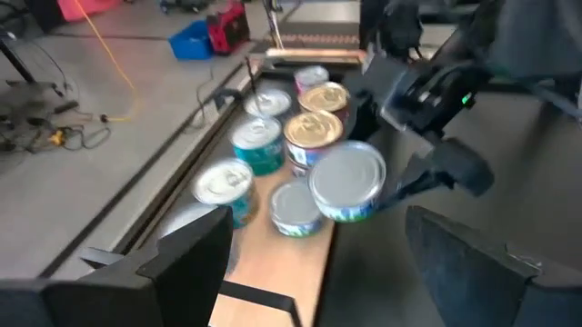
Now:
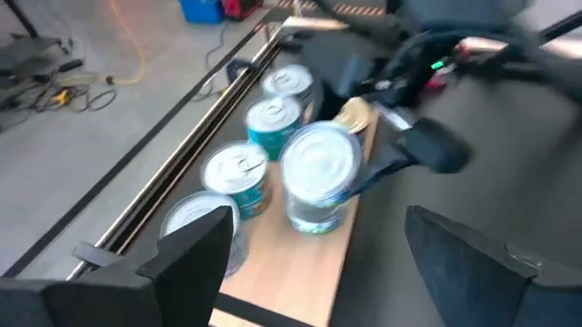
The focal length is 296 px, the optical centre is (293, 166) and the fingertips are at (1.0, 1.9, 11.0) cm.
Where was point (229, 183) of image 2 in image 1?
[219, 195]
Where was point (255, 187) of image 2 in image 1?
[243, 199]
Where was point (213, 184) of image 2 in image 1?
[205, 197]
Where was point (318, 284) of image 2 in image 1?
[304, 280]
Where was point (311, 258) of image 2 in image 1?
[296, 258]
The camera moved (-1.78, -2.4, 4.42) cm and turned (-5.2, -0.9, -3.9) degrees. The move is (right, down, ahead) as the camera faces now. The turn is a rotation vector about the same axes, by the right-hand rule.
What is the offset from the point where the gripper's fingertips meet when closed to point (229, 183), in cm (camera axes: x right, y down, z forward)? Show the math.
Match in image 1: (219, 195)
Lens distortion: small
Corrected for the turn = (219, 195) rotated by (5.2, 0.9, 3.9) degrees = (223, 163)
Shift in y = 163 - 183 = -20 px
Pixels from centre = 163 - 166 = -3 px
Depth = (focal length * move down - pixels from centre * move ahead) / shift = (296 * (-2.4) - (-3) * 4.42) / (-20) = (-710.4 - (-13.26)) / (-20) = -697.14 / (-20) = 34.9 cm
Right of the camera = (x - centre x) * depth / focal length = (229 - 293) * 34.9 / 296 = -7.5 cm
Down from the camera = (y - centre y) * depth / focal length = (183 - 166) * 34.9 / 296 = 2.0 cm
Offset = (right, down, depth) - fingertips = (-7.5, 2.0, 34.9) - (1.0, 1.9, 11.0) = (-8.5, 0.1, 23.9) cm
Between the fingers? no
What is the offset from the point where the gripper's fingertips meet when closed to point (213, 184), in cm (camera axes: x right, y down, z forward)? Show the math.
Match in image 1: (205, 197)
Lens distortion: small
Corrected for the turn = (205, 197) rotated by (5.2, 0.9, 3.9) degrees = (209, 164)
Shift in y = 164 - 184 = -20 px
Pixels from centre = 164 - 166 = -2 px
Depth = (focal length * move down - pixels from centre * move ahead) / shift = (296 * (-2.4) - (-2) * 4.42) / (-20) = (-710.4 - (-8.84)) / (-20) = -701.56 / (-20) = 35.1 cm
Right of the camera = (x - centre x) * depth / focal length = (213 - 293) * 35.1 / 296 = -9.5 cm
Down from the camera = (y - centre y) * depth / focal length = (184 - 166) * 35.1 / 296 = 2.1 cm
Offset = (right, down, depth) - fingertips = (-9.5, 2.1, 35.1) - (1.0, 1.9, 11.0) = (-10.5, 0.2, 24.1) cm
Between the fingers? no
